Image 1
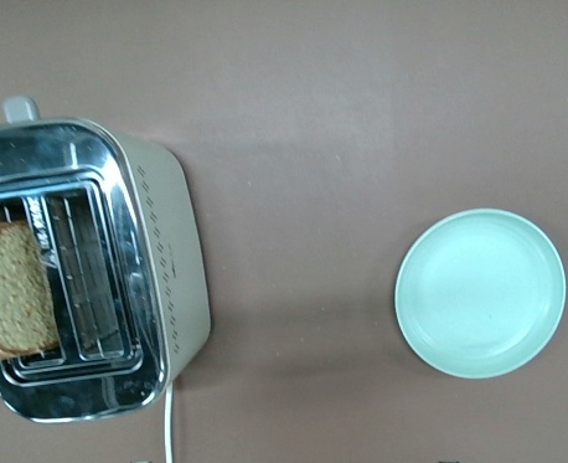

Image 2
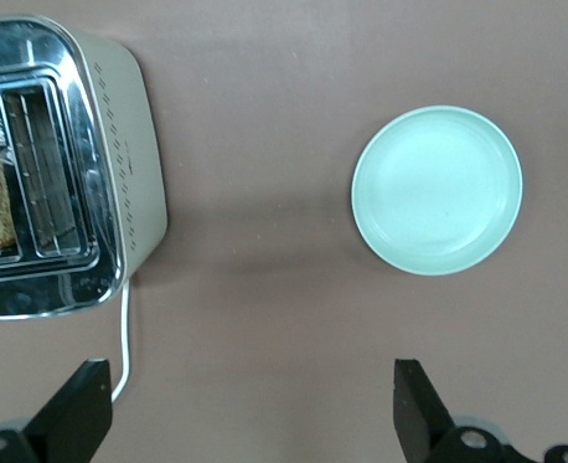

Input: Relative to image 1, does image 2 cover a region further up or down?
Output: down
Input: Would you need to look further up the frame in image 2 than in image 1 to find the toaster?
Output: yes
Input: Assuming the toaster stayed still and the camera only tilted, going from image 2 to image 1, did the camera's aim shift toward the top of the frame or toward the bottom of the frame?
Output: toward the top of the frame
